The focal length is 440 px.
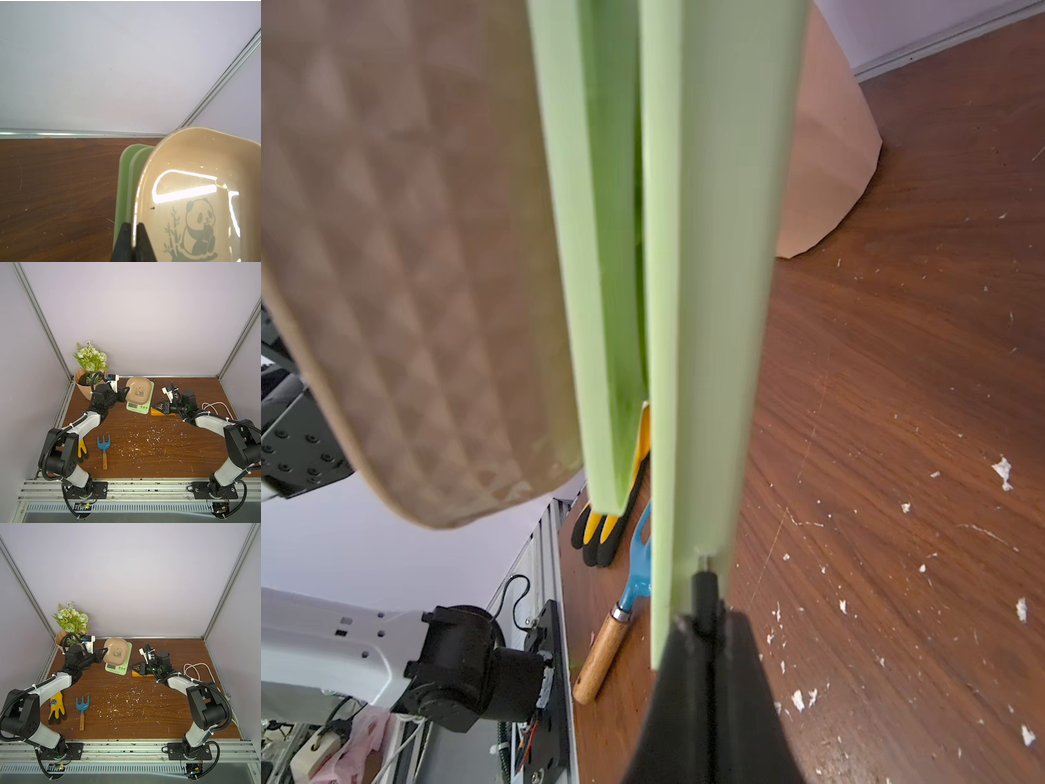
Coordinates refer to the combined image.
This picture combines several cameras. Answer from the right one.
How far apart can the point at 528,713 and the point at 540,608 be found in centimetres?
12.1

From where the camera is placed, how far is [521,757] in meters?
0.482

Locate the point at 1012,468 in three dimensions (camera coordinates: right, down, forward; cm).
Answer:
(17.8, 3.6, 20.0)

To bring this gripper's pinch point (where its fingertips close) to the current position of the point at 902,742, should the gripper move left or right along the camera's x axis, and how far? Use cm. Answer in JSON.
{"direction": "right", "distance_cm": 10.2}

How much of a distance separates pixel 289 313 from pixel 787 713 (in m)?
0.290

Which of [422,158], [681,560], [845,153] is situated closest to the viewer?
[422,158]

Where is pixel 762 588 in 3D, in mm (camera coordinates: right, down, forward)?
(79, 129, 304)

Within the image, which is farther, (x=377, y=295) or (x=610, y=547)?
(x=610, y=547)

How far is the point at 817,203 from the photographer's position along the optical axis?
0.390m

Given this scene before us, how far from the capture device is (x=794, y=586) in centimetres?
28.1

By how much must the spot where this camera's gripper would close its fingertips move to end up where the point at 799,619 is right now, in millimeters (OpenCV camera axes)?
(78, 82, 174)

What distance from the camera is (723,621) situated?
3.28 inches

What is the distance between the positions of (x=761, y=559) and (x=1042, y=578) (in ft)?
0.560

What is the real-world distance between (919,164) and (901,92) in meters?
0.118

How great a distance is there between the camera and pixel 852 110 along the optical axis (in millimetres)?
364

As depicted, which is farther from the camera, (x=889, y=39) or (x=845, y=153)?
(x=889, y=39)

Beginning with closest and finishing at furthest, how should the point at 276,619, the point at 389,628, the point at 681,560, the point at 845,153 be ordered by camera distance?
the point at 681,560 < the point at 845,153 < the point at 276,619 < the point at 389,628

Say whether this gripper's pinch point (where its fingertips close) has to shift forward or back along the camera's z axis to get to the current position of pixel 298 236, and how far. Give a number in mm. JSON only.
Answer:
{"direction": "back", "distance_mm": 22}

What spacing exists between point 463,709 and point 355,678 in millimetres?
100

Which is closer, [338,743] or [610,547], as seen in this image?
[610,547]

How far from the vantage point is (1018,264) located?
240 mm

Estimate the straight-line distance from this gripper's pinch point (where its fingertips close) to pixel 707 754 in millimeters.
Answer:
35

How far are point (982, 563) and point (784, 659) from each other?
0.425 feet

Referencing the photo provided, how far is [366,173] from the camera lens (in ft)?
0.224

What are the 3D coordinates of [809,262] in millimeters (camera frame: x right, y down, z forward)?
(156, -118, 419)

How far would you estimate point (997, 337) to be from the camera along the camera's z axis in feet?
0.766

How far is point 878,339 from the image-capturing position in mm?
306
